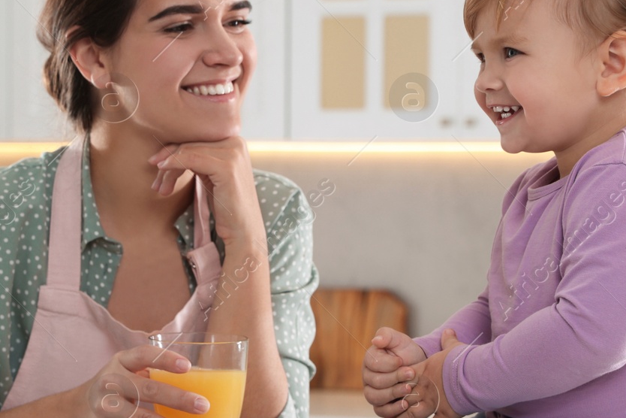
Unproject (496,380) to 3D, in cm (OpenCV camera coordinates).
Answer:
(16, 14, 93)

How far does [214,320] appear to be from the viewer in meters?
1.33

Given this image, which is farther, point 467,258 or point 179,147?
point 467,258

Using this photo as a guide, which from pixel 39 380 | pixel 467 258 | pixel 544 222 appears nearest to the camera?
pixel 544 222

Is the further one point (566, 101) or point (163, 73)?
point (163, 73)

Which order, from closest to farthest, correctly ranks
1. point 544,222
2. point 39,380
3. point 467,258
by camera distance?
point 544,222 → point 39,380 → point 467,258

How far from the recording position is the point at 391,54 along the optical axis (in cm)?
280

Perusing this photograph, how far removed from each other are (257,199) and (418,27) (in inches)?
57.4

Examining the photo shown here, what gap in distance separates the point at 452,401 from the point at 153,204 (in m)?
0.64

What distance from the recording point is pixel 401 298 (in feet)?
10.2

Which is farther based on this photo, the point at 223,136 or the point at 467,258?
the point at 467,258

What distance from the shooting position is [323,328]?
9.98ft

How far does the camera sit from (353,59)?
282 centimetres

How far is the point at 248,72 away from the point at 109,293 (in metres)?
0.34

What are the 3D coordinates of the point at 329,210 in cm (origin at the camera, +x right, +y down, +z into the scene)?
(5, 1, 316)

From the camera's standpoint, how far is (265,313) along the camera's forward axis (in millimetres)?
1328

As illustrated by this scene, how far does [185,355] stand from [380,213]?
2.17m

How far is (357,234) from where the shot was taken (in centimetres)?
315

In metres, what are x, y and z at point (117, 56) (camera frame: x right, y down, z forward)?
(-0.26, -0.20, 1.44)

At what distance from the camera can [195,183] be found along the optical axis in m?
1.50

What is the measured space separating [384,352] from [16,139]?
7.05 feet

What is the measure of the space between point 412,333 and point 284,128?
72 centimetres

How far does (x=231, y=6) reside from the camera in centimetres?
142
